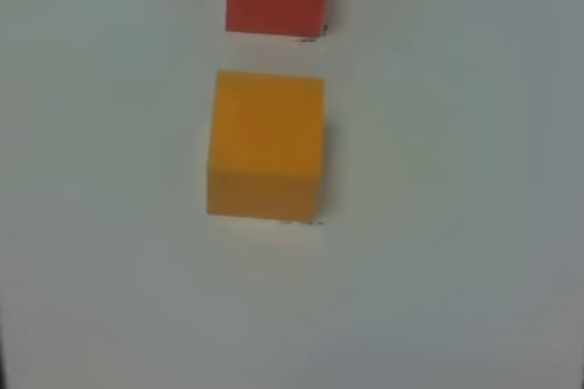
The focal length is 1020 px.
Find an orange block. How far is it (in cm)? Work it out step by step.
Pixel: (266, 154)
Opposite edges: (261, 218), (272, 77)
Apparent size = √((272 − 261)² + (218 − 77)²) = 141 px
Real size ≈ 5.4 cm
Depth = focal length × real size ÷ apparent size = 1020 × 5.4 ÷ 141 = 39.1 cm
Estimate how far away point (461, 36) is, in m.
0.45
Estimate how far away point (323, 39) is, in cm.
44.2
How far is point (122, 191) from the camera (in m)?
0.40
